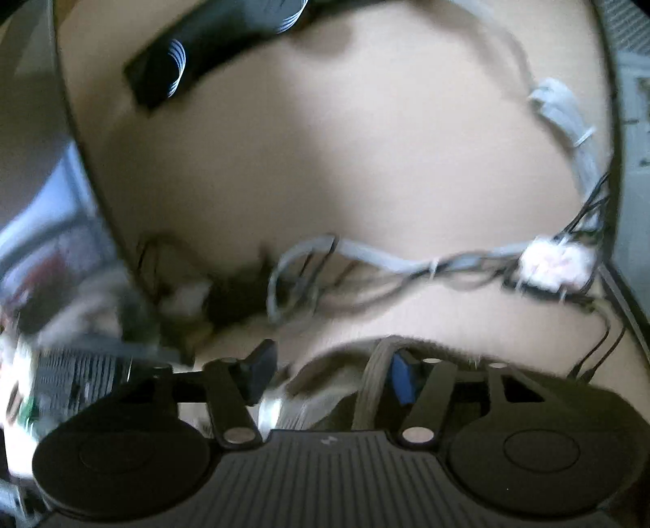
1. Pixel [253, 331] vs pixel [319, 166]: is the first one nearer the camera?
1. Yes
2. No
2. No
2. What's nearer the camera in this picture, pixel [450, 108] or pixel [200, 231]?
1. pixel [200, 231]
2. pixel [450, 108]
2. pixel [450, 108]
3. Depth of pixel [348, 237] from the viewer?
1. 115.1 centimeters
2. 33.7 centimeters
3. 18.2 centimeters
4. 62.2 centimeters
2. 33.7 centimeters
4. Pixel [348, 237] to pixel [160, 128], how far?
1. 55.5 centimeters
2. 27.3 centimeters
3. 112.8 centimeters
2. 27.3 centimeters
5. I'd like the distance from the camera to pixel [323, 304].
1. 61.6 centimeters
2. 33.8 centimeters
2. 33.8 centimeters
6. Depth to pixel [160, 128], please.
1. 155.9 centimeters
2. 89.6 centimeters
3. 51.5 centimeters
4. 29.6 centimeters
4. 29.6 centimeters
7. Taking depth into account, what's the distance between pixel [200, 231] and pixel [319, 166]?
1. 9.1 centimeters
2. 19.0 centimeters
2. 19.0 centimeters
